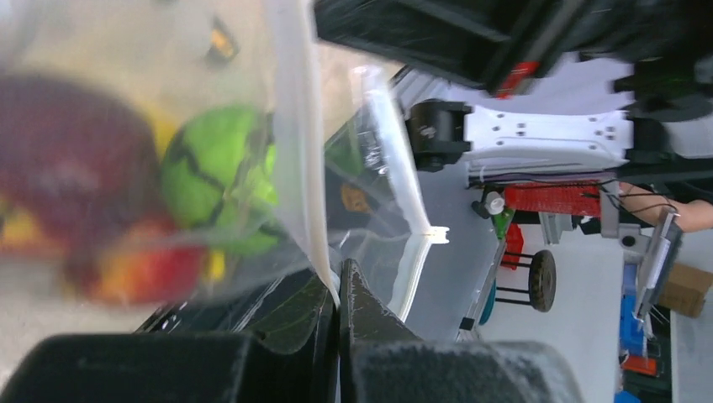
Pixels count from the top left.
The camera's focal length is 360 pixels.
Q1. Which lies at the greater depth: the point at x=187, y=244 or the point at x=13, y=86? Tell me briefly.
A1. The point at x=187, y=244, it's more distant.

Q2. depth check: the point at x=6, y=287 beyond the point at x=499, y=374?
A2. Yes

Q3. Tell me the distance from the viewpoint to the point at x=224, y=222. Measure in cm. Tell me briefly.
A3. It's roughly 36.9 centimetres from the lens.

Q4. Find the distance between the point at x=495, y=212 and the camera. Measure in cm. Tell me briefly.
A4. Around 90.2 centimetres.

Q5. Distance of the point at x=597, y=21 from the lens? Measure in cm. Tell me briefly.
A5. That's 15.9 centimetres.

